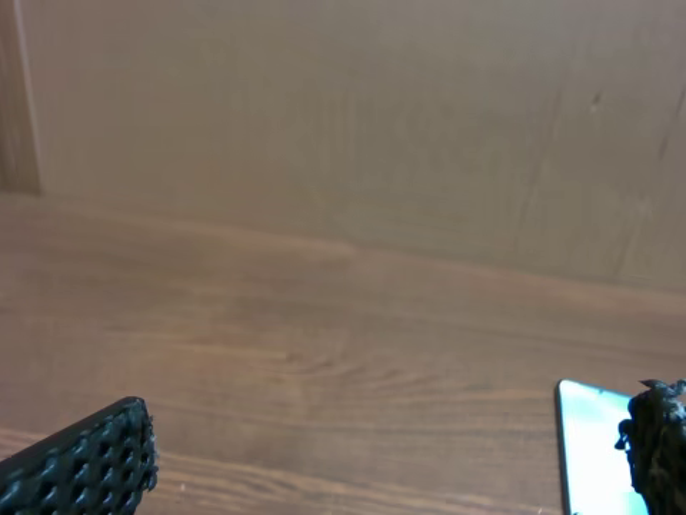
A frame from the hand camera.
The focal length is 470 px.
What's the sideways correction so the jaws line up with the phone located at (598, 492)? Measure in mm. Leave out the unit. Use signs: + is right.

152

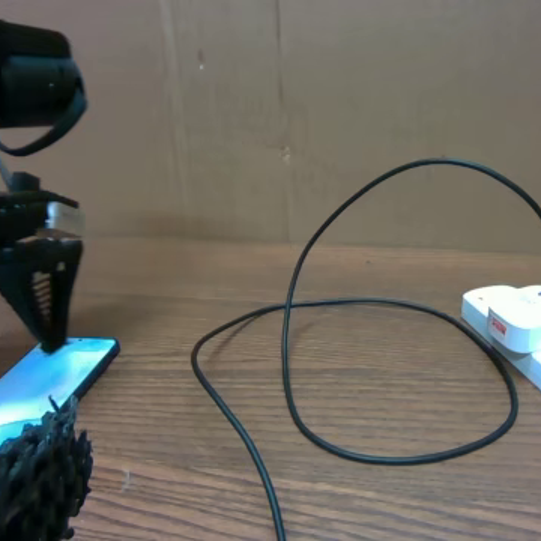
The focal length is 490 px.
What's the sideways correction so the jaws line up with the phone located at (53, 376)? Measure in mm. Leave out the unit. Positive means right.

-228

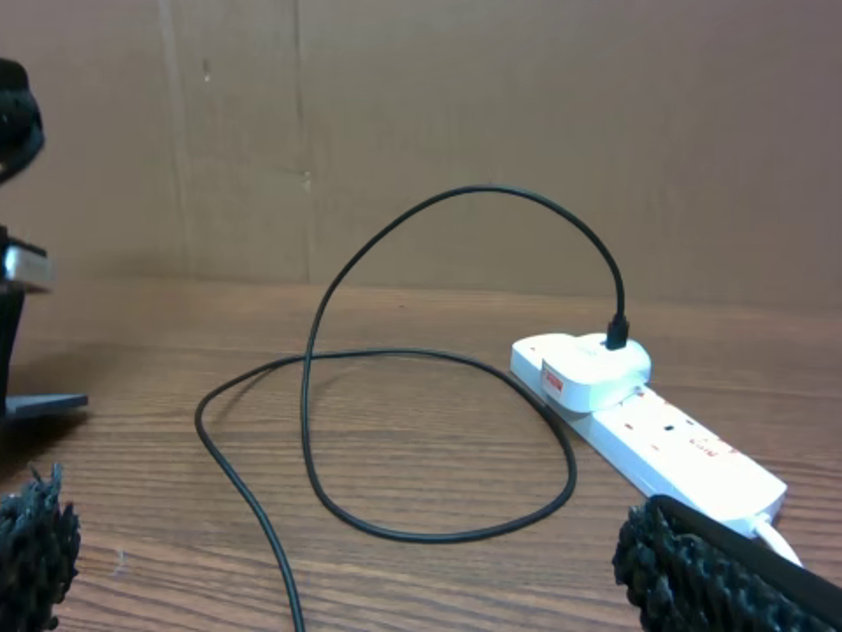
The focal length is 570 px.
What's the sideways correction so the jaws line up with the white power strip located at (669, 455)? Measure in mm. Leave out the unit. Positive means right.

179

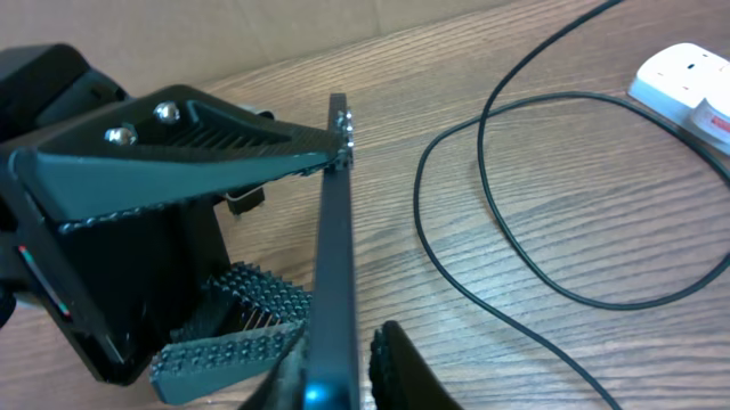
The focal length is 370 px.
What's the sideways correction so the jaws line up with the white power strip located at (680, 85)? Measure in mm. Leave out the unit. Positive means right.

261

